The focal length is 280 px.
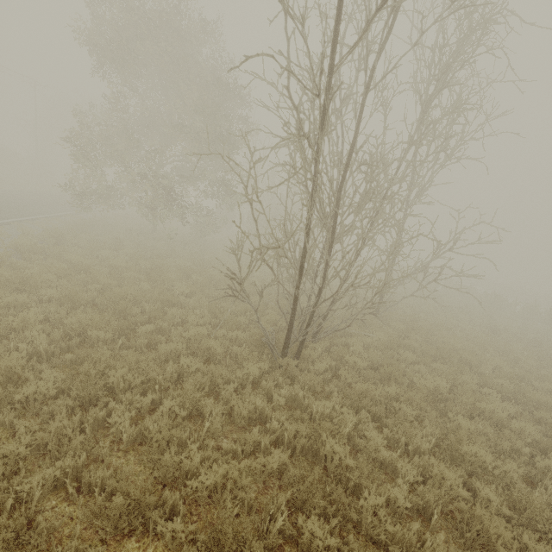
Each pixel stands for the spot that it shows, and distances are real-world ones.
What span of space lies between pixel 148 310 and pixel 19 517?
5.74m

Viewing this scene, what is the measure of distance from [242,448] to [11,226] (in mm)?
16428

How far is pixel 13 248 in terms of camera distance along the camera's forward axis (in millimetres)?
10773

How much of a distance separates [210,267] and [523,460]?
13.2 metres

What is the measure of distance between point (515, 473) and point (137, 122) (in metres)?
25.4

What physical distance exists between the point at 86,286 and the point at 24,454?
6.85m

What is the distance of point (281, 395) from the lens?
568cm

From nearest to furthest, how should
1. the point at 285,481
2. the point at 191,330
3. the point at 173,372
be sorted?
the point at 285,481, the point at 173,372, the point at 191,330

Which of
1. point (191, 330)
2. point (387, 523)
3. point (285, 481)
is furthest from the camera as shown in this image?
point (191, 330)

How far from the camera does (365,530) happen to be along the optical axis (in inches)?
154

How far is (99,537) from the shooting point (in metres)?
3.14

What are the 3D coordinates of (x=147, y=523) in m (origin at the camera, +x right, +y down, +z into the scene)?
(-1.56, 2.99, 3.33)

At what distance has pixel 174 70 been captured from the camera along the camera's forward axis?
1525cm

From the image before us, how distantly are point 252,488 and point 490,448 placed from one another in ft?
17.2

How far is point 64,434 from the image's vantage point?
3.75 m

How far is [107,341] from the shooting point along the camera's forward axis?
20.7 feet

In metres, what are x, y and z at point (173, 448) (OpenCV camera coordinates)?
(-1.53, 2.58, 4.12)

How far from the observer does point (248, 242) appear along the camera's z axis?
91.1 ft

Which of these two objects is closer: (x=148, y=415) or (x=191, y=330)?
(x=148, y=415)

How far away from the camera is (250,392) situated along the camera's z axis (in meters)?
5.84

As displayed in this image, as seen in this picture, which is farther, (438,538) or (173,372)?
(173,372)

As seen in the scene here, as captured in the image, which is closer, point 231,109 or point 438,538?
point 438,538

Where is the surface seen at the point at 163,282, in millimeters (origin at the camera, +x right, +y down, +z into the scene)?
(-4336, 249, 10633)
